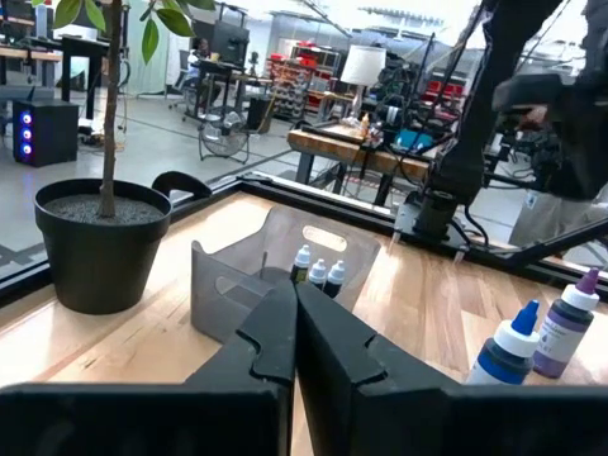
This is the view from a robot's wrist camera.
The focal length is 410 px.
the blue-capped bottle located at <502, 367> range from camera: 306 millimetres
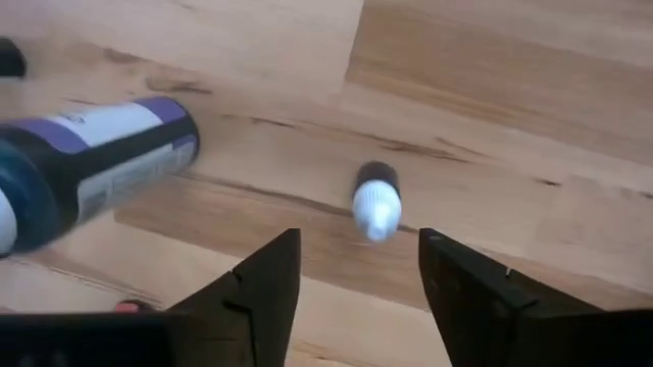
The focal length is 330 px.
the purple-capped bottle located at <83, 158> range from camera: 92 millimetres
